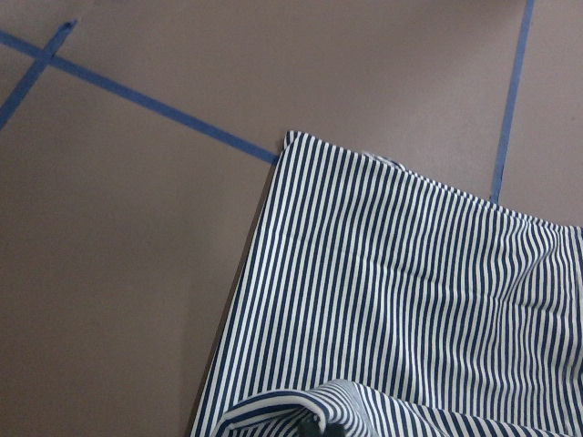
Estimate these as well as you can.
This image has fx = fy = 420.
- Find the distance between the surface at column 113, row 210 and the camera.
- Its depth is about 31.6 cm.
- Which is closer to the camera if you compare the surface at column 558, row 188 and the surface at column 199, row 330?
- I'd say the surface at column 199, row 330.
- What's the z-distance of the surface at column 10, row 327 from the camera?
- About 28.0 cm.
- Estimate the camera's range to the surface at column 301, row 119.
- 37.4 cm or so.
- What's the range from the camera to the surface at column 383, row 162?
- That's 37.1 cm.
